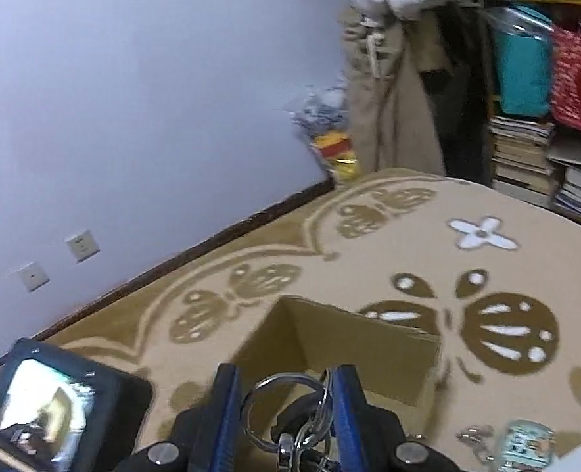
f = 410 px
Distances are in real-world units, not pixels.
Euclidean distance the spot at pixel (92, 334) to the spot at pixel (579, 167):
125.9 cm
more remote of the spot at pixel (532, 37) and the spot at pixel (55, 442):
the spot at pixel (532, 37)
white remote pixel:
can't see any white remote
